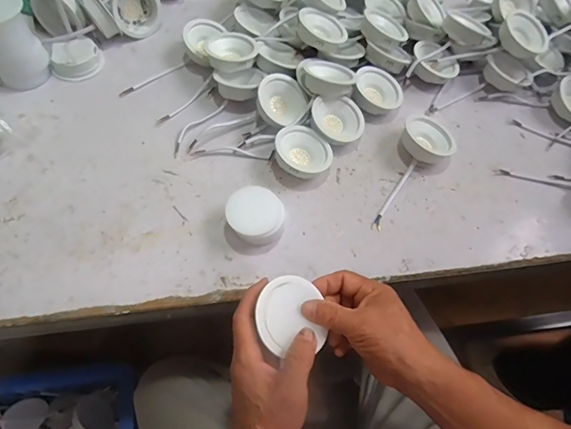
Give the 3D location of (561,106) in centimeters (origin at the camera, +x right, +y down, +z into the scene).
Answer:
(38.7, -15.1, 56.4)

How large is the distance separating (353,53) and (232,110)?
0.20m

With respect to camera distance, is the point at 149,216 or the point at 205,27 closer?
the point at 149,216

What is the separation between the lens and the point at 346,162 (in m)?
0.52

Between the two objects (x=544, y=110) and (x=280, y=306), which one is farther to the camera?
(x=544, y=110)

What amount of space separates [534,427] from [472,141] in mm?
350

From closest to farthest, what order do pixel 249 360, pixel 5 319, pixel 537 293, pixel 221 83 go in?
pixel 249 360
pixel 5 319
pixel 221 83
pixel 537 293

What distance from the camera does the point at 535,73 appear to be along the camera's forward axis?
57.1 centimetres

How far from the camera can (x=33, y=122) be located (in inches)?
20.74

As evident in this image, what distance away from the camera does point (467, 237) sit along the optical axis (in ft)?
1.55

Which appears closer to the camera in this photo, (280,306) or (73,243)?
(280,306)

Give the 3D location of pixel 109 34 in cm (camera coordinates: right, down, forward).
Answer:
(-24.4, -25.0, 57.1)

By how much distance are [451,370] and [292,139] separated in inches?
11.95

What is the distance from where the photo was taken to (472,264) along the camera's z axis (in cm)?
46.0

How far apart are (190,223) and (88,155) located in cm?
16.2

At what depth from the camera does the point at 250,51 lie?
55.0 cm

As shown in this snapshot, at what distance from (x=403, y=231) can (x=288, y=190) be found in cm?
14.3

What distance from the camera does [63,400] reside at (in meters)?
0.78

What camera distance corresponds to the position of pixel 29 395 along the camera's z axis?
76.9cm

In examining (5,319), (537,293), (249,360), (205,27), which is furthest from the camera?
(537,293)

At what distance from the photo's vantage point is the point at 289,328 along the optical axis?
13.87 inches

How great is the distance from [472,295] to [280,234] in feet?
2.92

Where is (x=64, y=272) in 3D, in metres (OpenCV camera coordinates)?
(-0.233, 0.061, 0.435)
